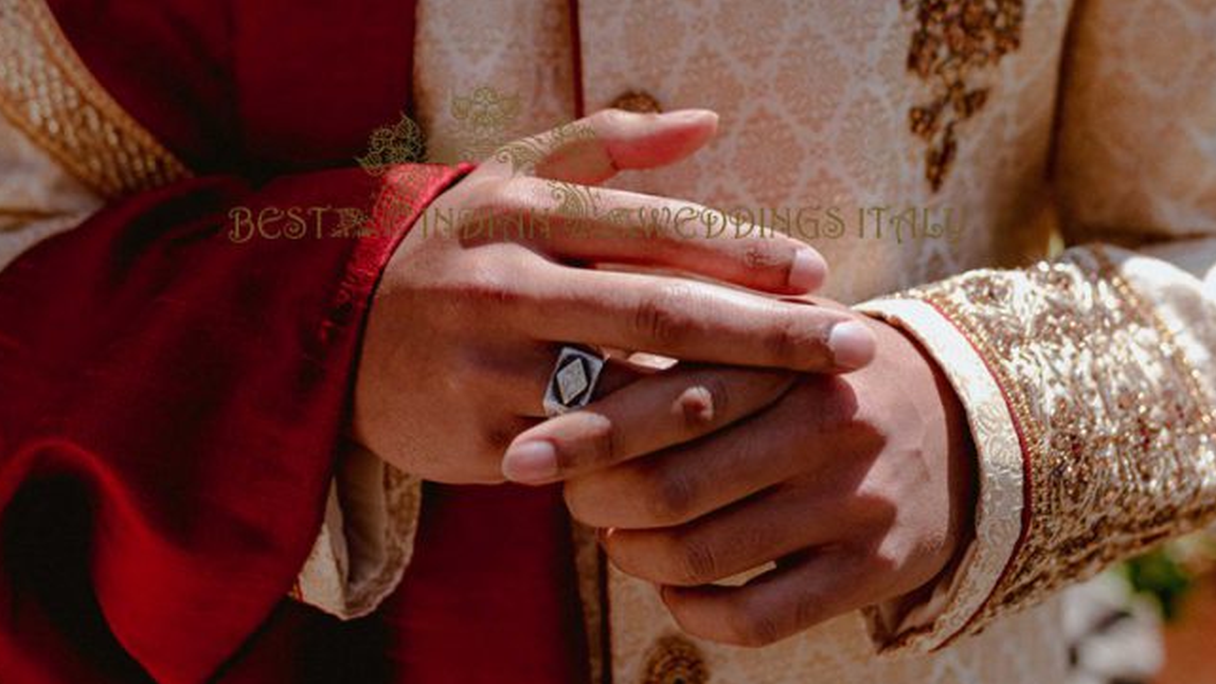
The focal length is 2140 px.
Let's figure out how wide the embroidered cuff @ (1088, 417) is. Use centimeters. Probably around 9.3 cm.
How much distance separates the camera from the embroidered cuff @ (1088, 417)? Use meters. Looks like 0.849 m.
